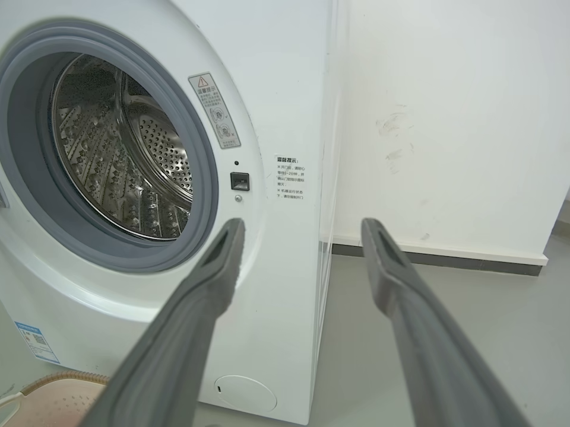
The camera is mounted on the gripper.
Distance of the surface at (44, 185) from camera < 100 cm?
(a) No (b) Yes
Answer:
(b) Yes
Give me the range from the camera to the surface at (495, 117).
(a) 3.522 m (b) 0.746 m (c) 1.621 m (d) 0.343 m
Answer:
(b) 0.746 m
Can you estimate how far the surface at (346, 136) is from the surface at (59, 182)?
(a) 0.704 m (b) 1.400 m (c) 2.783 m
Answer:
(a) 0.704 m
